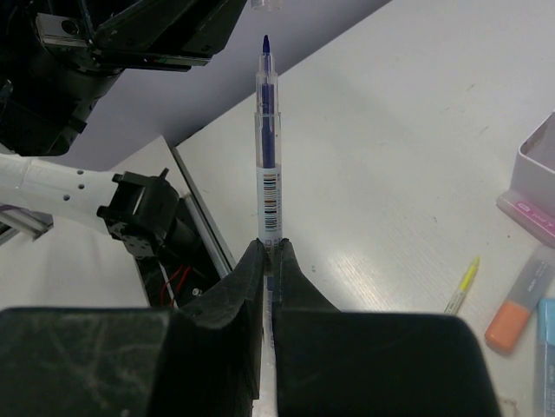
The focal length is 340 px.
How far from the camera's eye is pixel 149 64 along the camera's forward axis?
16.6 centimetres

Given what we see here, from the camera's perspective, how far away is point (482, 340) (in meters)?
0.328

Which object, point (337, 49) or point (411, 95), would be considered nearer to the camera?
point (411, 95)

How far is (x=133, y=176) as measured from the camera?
1.330 ft

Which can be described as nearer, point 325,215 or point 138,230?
point 138,230

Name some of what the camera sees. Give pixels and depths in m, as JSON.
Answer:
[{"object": "yellow pen", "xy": [461, 285], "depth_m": 0.358}, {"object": "orange marker", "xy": [520, 300], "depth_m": 0.321}]

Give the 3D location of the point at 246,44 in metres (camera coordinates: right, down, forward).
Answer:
(-0.075, -0.314, 0.660)

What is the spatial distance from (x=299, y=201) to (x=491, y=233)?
24.3 centimetres

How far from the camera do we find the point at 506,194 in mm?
386

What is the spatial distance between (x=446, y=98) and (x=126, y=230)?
1.565 feet

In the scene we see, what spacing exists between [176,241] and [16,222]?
15.96 inches

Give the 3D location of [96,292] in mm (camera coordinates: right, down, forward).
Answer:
(-297, 136, 531)

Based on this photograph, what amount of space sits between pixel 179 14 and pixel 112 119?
1.899 ft

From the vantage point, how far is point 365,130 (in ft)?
1.723

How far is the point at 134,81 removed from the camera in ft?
1.988

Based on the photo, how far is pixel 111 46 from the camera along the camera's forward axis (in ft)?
0.462

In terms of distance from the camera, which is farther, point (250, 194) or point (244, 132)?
point (244, 132)

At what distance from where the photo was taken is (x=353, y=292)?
15.62 inches
